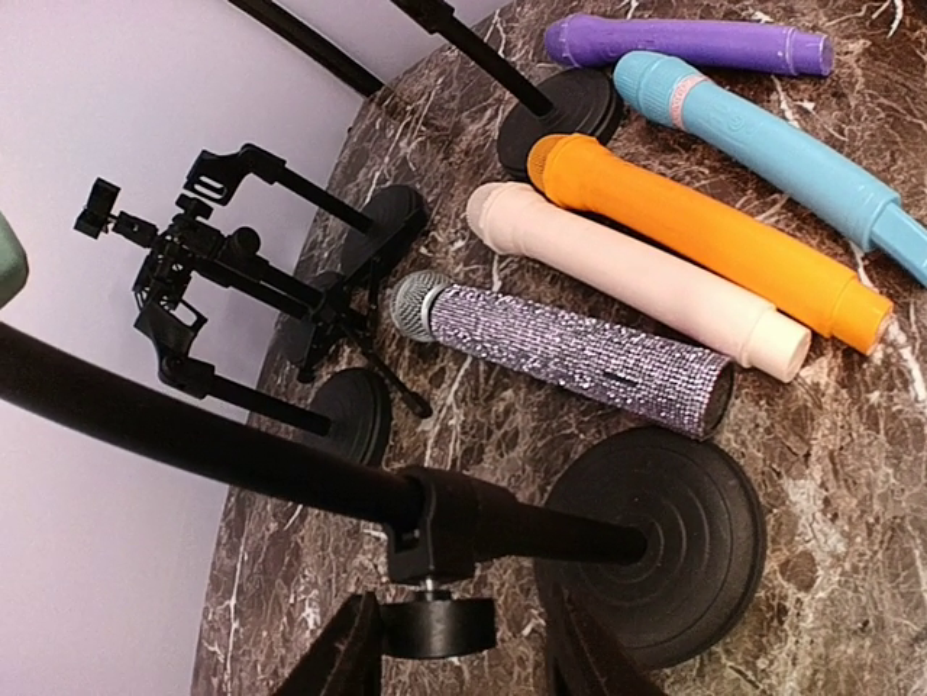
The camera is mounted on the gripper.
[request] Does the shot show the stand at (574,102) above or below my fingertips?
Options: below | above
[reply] above
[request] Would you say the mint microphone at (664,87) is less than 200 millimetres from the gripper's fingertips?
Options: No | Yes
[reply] No
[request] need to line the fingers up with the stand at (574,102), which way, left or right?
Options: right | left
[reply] right
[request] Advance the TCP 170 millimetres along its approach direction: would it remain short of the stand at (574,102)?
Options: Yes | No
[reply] Yes
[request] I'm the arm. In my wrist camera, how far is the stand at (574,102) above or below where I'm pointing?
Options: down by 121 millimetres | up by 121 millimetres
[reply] up by 121 millimetres
